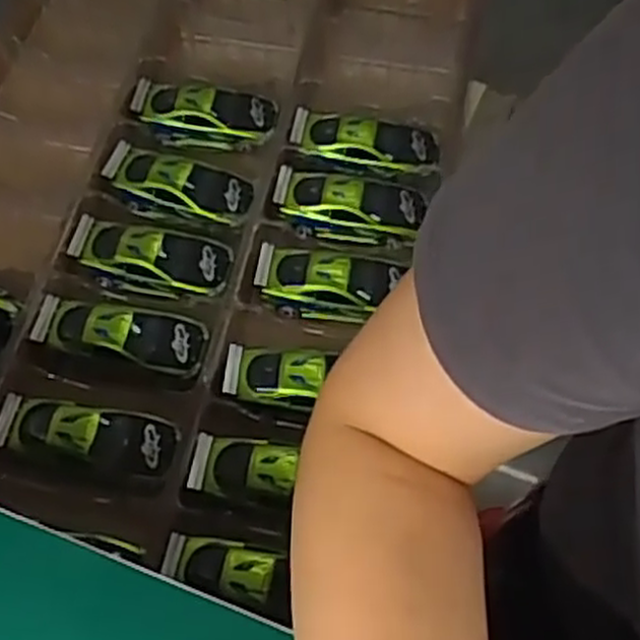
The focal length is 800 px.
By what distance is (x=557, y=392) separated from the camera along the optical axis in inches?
9.67

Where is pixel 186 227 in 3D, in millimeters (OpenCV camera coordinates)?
(-114, -79, 683)

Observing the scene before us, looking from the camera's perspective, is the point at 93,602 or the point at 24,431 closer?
the point at 93,602

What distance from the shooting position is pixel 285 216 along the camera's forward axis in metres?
0.66

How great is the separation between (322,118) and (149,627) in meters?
0.49

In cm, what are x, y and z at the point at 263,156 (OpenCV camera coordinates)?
(-5.0, -14.6, 71.7)

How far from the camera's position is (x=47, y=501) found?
565 millimetres

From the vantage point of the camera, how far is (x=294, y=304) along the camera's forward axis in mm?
636

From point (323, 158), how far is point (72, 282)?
0.762 ft

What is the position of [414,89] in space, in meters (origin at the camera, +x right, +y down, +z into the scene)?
(0.096, -0.233, 0.807)

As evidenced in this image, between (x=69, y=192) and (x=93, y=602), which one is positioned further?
(x=69, y=192)

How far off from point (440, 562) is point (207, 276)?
1.315 feet

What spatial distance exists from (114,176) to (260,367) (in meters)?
0.23

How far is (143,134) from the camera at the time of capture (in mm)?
720

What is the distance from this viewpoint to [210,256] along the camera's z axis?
2.129ft

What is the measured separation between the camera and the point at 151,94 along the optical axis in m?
0.74

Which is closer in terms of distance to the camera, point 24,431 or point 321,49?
point 24,431

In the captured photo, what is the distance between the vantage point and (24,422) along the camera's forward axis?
592 millimetres

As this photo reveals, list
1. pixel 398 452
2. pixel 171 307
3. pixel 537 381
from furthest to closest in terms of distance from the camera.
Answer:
1. pixel 171 307
2. pixel 398 452
3. pixel 537 381

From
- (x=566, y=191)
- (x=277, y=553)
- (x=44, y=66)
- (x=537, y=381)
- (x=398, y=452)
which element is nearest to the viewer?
(x=566, y=191)

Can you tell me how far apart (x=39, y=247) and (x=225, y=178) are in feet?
0.58

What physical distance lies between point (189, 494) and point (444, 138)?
0.39 m

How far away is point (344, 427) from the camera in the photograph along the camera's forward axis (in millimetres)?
316
